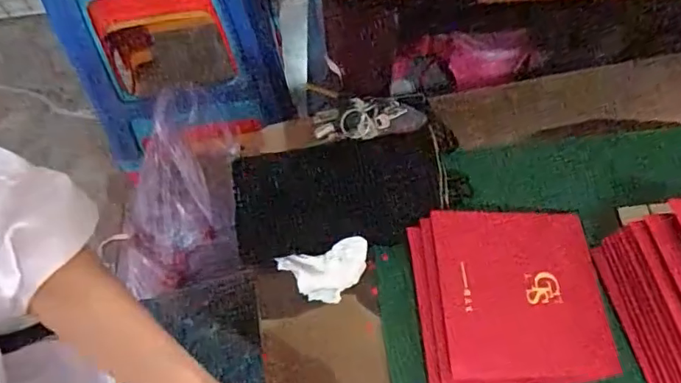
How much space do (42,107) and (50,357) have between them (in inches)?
35.21

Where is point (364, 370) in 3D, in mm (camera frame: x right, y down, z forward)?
(20, 152, 447)

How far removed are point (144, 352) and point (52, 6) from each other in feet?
2.004

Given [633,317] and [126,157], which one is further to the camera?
[126,157]

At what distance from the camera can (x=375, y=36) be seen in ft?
1.584

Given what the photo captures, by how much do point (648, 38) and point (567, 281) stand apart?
26.0 cm

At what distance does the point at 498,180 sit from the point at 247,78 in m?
0.502

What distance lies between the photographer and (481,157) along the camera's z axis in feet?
1.714

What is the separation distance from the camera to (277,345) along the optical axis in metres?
0.461

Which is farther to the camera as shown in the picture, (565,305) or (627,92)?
(627,92)

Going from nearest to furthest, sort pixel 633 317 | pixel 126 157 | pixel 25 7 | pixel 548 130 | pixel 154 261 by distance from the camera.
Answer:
pixel 633 317 → pixel 548 130 → pixel 154 261 → pixel 126 157 → pixel 25 7

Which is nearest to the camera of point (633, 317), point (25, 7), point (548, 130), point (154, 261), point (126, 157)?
point (633, 317)

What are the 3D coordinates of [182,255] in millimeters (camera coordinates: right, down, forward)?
(-243, 99, 824)

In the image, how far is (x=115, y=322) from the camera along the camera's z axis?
0.358 meters

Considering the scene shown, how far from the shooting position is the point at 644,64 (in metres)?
0.551

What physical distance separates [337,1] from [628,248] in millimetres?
317

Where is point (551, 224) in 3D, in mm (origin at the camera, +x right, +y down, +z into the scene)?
(186, 29, 461)

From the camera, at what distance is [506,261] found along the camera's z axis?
17.29 inches

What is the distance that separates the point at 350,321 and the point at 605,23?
0.350 m

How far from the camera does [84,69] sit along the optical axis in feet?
2.770

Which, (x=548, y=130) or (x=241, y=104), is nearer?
(x=548, y=130)

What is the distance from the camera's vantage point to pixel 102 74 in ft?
2.774

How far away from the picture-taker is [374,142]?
0.526 meters
